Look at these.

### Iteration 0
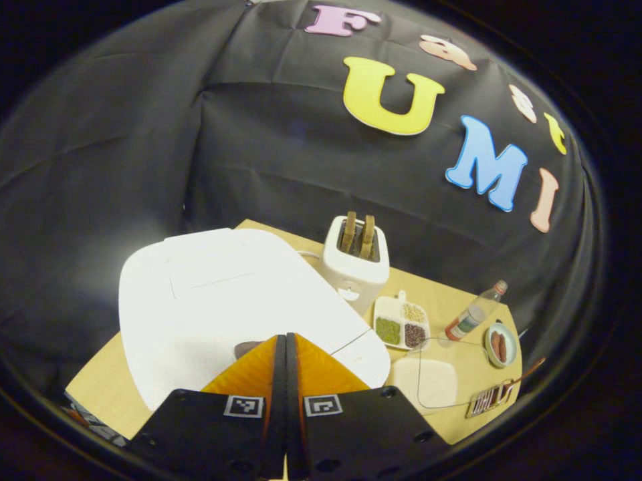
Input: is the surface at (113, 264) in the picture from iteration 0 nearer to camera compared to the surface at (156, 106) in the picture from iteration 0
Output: no
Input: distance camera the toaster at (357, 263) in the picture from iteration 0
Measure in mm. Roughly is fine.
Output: It's about 407 millimeters away.

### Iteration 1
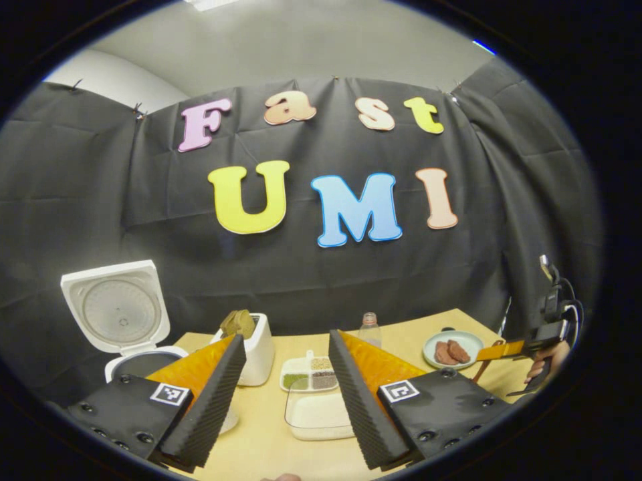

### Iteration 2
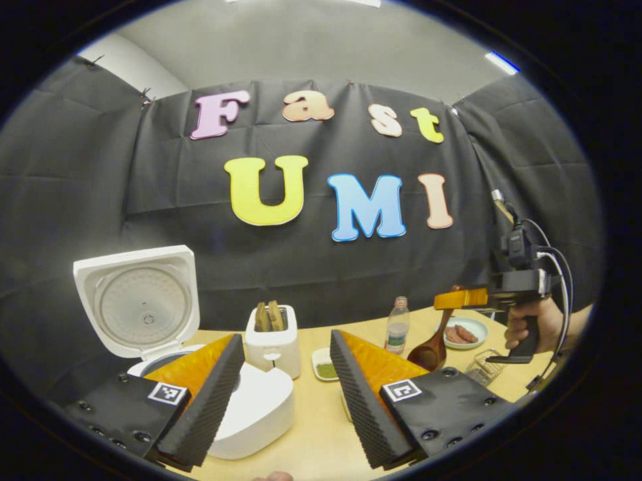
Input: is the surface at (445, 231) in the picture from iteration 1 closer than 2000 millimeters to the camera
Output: yes

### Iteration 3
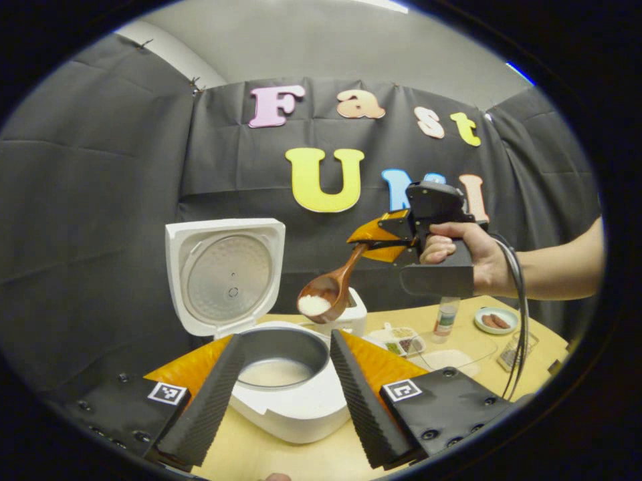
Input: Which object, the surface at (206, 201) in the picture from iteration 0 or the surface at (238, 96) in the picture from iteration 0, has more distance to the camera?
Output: The more distant is the surface at (206, 201) in the picture from iteration 0.
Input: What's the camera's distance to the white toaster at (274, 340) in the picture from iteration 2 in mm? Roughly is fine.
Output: The white toaster at (274, 340) in the picture from iteration 2 sits about 467 millimeters away.

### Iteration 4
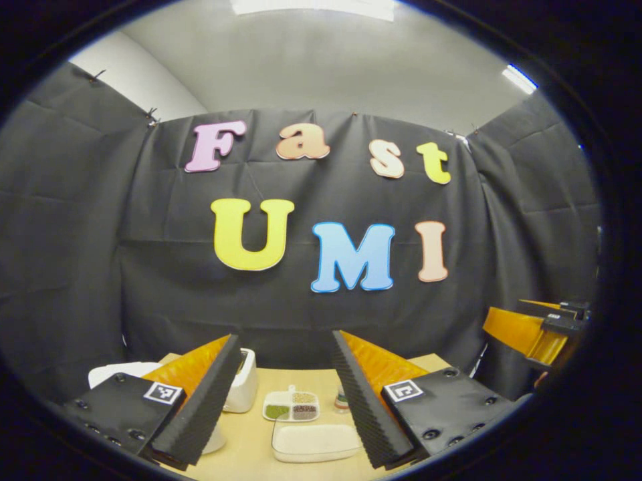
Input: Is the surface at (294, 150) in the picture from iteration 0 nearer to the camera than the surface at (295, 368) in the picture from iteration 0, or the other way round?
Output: It's the surface at (295, 368) in the picture from iteration 0.
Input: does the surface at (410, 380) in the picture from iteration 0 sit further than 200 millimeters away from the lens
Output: yes
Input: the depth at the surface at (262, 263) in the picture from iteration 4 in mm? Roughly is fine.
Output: About 863 millimeters.
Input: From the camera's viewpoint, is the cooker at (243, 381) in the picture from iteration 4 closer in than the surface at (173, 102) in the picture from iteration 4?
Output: yes
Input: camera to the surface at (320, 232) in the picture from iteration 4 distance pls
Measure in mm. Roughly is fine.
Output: About 903 millimeters.
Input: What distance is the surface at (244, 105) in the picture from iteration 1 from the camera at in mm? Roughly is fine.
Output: Close to 834 millimeters.
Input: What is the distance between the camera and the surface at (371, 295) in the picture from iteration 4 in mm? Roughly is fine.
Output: Its depth is about 903 millimeters.
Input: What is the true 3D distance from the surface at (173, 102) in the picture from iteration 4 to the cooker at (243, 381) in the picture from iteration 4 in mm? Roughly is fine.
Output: About 2580 millimeters apart.
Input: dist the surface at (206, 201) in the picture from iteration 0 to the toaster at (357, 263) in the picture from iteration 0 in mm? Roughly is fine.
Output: Estimated: 720 millimeters.
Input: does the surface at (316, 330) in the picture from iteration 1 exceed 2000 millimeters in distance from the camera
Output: no
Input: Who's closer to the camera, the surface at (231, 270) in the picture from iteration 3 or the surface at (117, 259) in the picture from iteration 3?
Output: Going with the surface at (231, 270) in the picture from iteration 3.
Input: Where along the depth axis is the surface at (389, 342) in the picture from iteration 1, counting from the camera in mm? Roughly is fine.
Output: It's roughly 693 millimeters from the lens.
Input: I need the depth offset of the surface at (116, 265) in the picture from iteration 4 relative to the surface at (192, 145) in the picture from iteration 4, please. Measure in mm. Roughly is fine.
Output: -198 millimeters, approximately.
